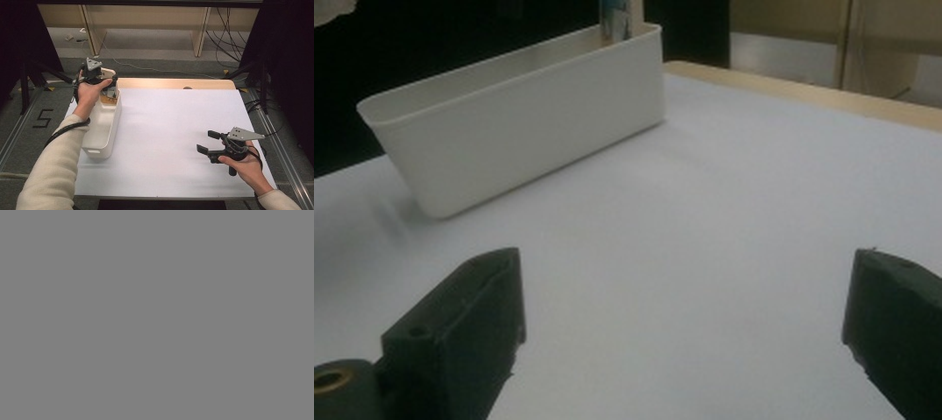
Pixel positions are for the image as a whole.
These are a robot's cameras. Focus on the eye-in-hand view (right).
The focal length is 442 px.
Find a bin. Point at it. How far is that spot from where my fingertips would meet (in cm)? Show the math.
Where the fingertips would meet: pixel (681, 269), depth ≈ 11.2 cm
Bin: pixel (523, 112), depth ≈ 37.6 cm
Ahead = object depth − fingertip depth = 37.6 − 11.2 = 26.4 cm
Right of the fingertips ≈ -11.3 cm
Down from the fingertips ≈ -11.8 cm
Straight-line distance = √(ahead² + right² + down²) = √(26.4² + (-11.3)² + (-11.8)²) = 31.0 cm
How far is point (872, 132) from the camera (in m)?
0.394
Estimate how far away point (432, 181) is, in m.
0.360
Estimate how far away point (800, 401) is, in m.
0.204
